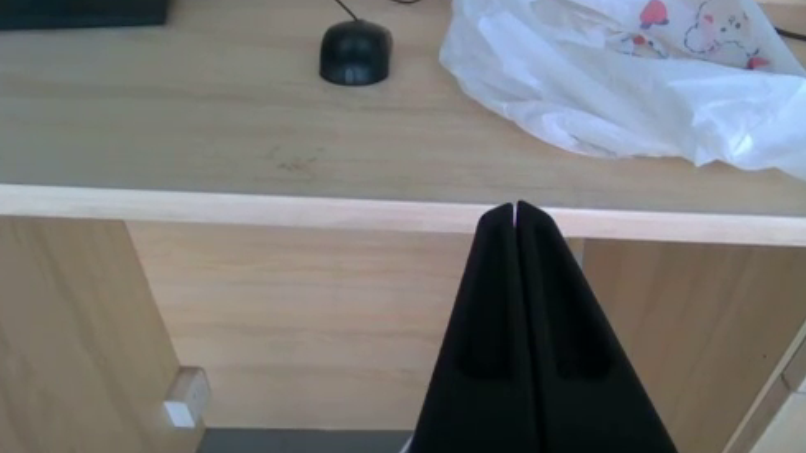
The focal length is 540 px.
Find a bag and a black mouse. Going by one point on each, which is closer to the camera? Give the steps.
Bag: at (658, 17), depth: about 47.5 cm
Black mouse: at (357, 42), depth: about 38.4 cm
Depths: 38.4 < 47.5
Closer: black mouse
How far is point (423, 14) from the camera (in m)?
0.525
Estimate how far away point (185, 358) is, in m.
1.029
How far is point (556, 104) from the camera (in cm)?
30.9
